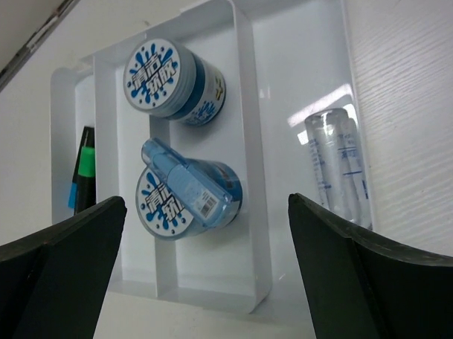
From the tips of the fingers, how far is it to the white four-compartment tray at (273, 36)? No need to be exact. Reply in plain English.
From the fingertips, the distance to the white four-compartment tray comes to 18 centimeters.
